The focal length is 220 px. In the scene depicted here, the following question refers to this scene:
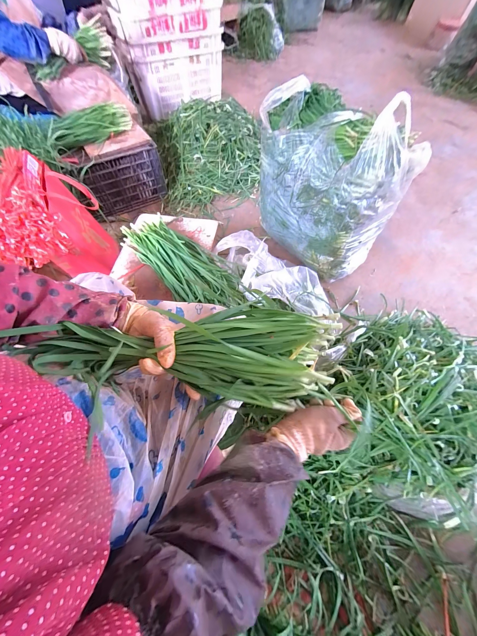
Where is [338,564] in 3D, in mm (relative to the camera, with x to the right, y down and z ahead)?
(270, 665, 598)

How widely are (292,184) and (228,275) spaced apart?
0.412m

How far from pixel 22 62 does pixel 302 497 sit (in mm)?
1866

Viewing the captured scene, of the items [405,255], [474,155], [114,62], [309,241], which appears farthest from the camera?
[474,155]

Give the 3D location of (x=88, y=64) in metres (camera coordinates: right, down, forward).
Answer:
(-0.682, -1.156, 1.010)

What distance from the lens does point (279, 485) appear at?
10.29 inches

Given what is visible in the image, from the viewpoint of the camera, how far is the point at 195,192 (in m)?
1.232

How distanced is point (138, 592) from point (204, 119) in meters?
1.608

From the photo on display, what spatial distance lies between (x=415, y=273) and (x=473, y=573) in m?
1.016

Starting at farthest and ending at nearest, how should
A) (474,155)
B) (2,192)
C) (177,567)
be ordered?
(474,155)
(2,192)
(177,567)

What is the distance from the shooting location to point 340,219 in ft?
2.457

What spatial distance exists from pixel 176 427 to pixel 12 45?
1485mm

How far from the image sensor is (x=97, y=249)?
0.838 meters

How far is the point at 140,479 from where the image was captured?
0.855 feet

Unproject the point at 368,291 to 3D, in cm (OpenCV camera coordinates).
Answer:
(58.8, -12.0, 100.1)

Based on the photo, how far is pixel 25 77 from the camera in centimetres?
92.6

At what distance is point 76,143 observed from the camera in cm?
95.9

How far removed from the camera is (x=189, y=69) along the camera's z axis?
4.562 feet

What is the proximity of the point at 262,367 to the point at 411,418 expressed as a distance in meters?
0.456

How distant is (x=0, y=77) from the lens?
0.939 metres

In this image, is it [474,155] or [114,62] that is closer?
[114,62]

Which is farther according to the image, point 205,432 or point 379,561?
point 379,561

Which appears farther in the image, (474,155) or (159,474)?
(474,155)
